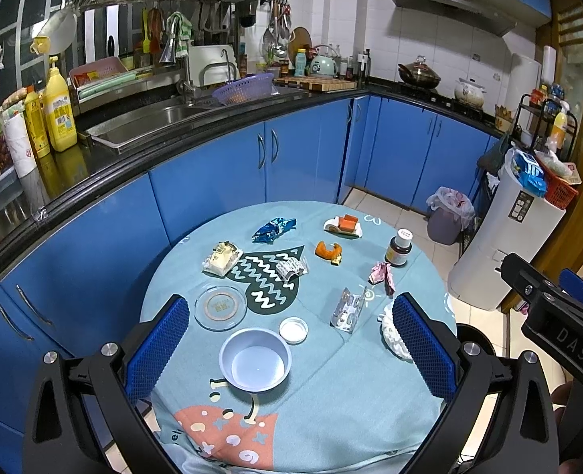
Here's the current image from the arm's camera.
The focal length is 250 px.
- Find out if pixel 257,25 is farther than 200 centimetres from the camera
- No
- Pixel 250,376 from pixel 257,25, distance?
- 153.2 centimetres
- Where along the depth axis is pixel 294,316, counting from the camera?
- 36.9 centimetres
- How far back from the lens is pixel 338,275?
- 43.5 centimetres
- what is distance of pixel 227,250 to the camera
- 44.1 centimetres
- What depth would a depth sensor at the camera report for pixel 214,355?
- 31.0 centimetres
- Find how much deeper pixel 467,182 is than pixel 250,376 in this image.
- 101.2 centimetres
